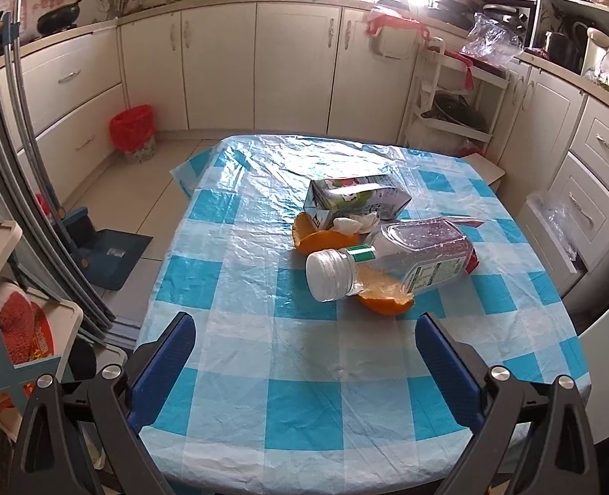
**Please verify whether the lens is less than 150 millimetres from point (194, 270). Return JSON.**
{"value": false}

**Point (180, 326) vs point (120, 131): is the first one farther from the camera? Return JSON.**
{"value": false}

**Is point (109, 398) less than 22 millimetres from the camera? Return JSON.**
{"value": false}

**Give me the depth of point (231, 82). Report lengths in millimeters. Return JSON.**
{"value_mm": 1088}

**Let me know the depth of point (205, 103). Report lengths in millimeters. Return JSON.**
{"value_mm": 1162}

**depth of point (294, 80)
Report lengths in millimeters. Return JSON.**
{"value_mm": 1082}

